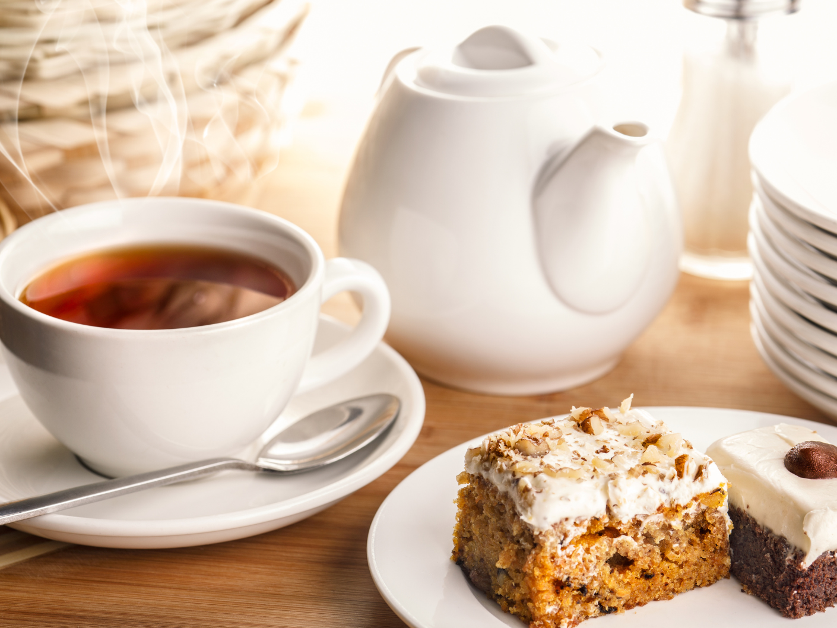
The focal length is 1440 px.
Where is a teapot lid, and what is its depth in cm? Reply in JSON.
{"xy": [503, 64], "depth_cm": 54.2}
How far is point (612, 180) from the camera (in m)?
0.518
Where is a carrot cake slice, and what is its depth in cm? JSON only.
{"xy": [589, 516], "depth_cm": 42.8}
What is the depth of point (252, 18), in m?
0.615
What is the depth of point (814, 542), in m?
0.432
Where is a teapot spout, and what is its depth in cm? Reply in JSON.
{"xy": [604, 216], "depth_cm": 52.2}
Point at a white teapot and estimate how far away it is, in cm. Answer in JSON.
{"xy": [510, 213], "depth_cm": 52.5}
